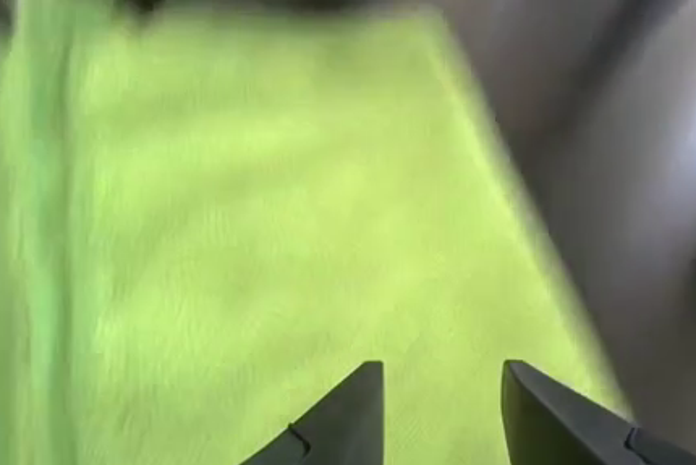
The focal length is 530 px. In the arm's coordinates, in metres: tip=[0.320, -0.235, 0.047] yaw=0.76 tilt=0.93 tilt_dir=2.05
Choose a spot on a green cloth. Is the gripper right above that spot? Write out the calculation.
Green cloth: at (261, 227)
Where the gripper would land: (372, 446)
Offset right in the picture ~ -0.041 m
Offset up in the picture ~ 0.069 m
Picture right, in the arm's axes = (cos(yaw), sin(yaw)) = (cos(0.76), sin(0.76)) = (0.725, 0.689)
Picture up, in the arm's axes = (-sin(yaw), cos(yaw)) = (-0.689, 0.725)
Move = offset right * picture right + offset up * picture up = -0.041 * (0.725, 0.689) + 0.069 * (-0.689, 0.725) = (-0.077, 0.022) m
Target = tip + move = (0.320, -0.235) + (-0.077, 0.022) = (0.243, -0.213) m
Distance to move = sqrt((-0.077)**2 + 0.022**2) = 0.080 m
Lined up (within 0.02 m)? 0.080 >= 0.02, so no
